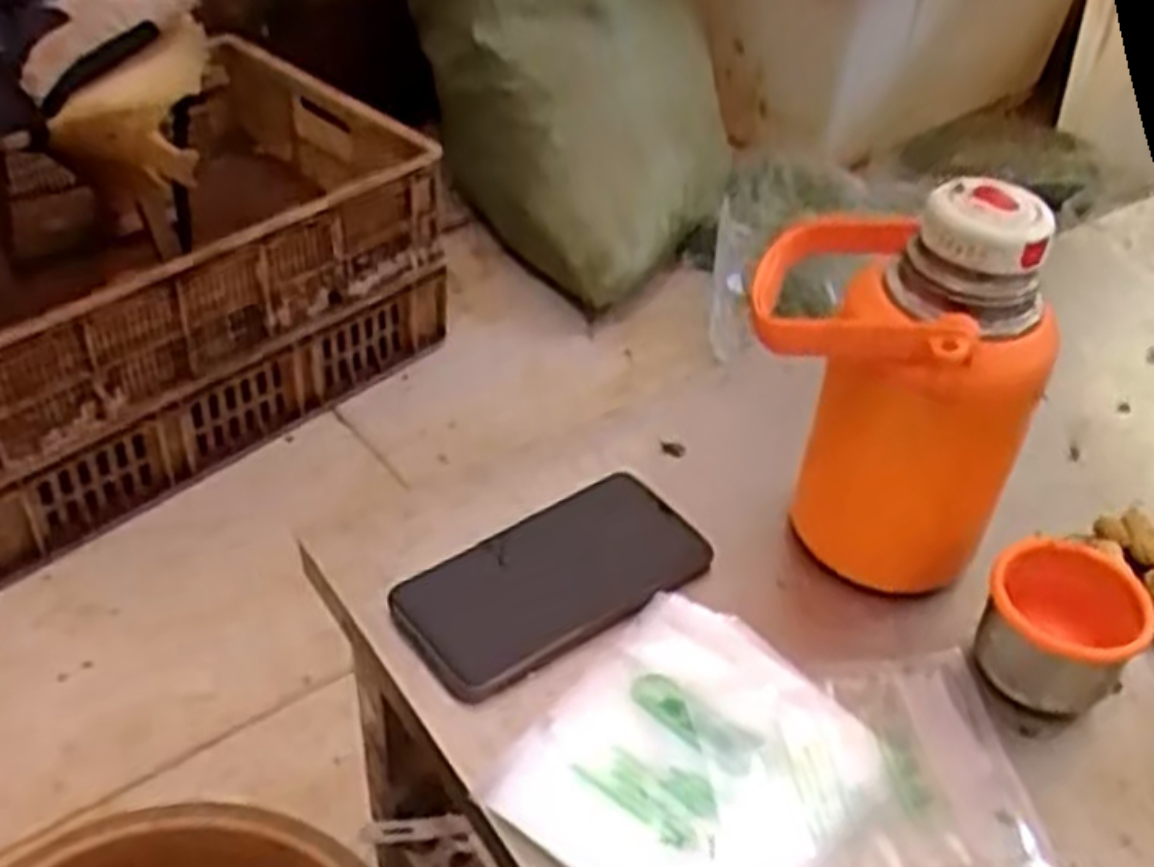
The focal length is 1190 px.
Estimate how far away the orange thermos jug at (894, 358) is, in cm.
57.0
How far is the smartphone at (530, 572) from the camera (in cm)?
58.3
